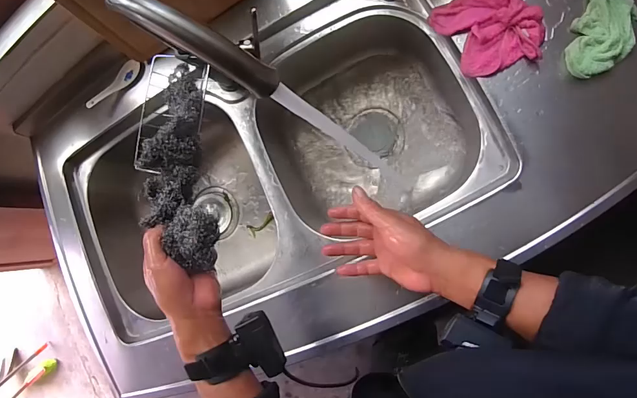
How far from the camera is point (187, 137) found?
16.33 inches

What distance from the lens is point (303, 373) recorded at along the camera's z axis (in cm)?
138.5

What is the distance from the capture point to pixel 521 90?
0.49 meters

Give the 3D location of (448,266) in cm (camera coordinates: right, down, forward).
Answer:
(12.7, 6.8, 37.4)

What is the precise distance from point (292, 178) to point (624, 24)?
2.052 feet

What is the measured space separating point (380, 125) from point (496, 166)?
0.803ft

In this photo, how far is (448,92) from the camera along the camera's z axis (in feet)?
2.16

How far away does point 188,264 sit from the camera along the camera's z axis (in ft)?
1.29

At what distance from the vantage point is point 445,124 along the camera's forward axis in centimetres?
67.9

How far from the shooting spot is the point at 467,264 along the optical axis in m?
0.37

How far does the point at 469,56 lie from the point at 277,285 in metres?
0.43

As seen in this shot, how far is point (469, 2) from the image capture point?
0.50m

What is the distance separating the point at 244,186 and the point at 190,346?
46.4cm

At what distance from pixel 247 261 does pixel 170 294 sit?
40.5 centimetres

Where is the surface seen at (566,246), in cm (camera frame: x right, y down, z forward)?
(104.9, 22.9, 144.4)

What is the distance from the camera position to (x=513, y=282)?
333mm

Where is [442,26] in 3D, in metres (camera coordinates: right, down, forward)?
(0.181, -0.246, 0.515)
